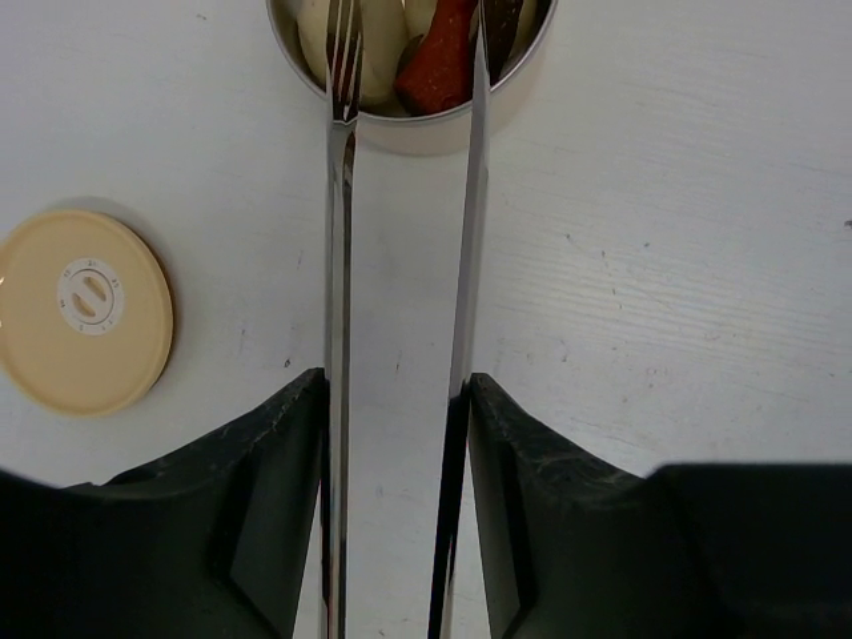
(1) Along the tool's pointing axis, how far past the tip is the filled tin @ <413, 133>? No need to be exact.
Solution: 0.12 m.
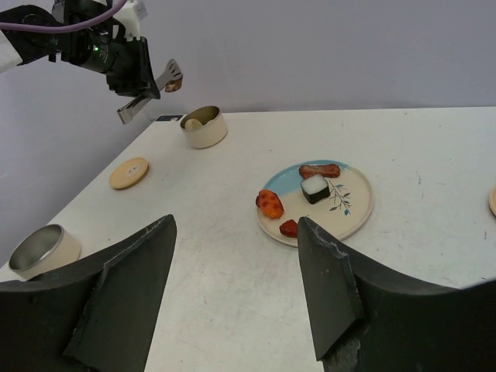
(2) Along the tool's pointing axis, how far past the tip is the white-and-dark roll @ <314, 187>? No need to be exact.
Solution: 0.26 m.
